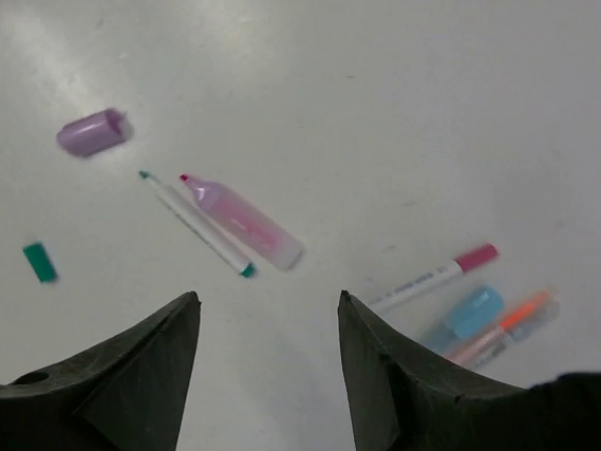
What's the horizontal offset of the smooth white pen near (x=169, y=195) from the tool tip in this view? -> left by 0.080 m
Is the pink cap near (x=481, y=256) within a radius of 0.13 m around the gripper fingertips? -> no
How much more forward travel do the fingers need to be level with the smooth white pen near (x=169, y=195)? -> approximately 0.149 m
